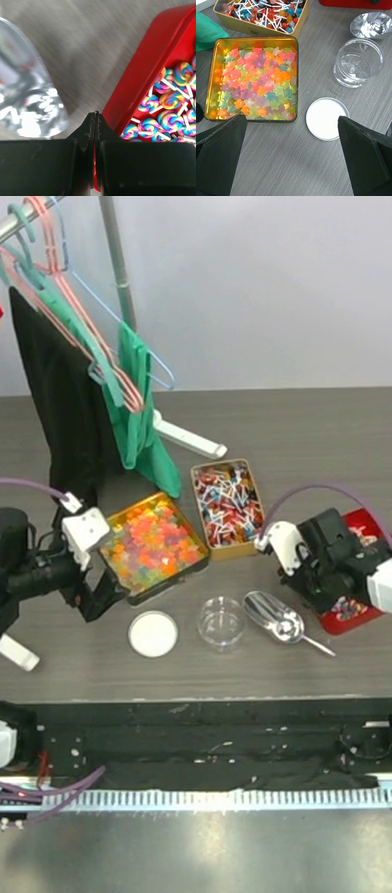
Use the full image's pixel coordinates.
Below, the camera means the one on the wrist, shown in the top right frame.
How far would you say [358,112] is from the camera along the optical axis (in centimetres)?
32.4

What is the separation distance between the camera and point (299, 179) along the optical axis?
0.993 feet

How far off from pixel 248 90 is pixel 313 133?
6.28 inches

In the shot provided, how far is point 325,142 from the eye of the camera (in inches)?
12.40

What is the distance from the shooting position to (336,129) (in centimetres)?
31.7

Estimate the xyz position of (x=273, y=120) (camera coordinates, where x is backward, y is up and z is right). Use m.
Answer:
(-0.280, -0.040, -0.035)

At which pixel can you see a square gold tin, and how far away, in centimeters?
(213, 73), 32.4 centimeters

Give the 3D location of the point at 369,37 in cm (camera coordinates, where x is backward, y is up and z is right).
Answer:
(-32.2, 12.3, 15.3)

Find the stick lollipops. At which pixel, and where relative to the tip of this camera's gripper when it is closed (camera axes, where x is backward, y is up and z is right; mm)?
[268, 8], offset (-230, 232, -59)

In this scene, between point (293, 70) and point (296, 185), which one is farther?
point (293, 70)

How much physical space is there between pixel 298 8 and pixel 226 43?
0.184 metres

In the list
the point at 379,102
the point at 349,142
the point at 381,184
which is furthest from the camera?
the point at 379,102

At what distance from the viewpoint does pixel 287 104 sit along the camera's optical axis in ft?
1.072

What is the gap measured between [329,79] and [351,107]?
0.074 metres

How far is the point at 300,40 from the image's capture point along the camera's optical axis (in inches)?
14.65

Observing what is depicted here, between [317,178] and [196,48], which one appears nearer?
[317,178]

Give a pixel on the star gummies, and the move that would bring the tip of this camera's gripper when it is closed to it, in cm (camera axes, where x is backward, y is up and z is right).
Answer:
(259,81), offset (-19.2, 5.3, -7.0)

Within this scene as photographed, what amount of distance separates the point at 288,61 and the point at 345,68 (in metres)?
0.123

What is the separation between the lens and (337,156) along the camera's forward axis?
0.308m

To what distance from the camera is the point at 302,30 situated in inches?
14.90
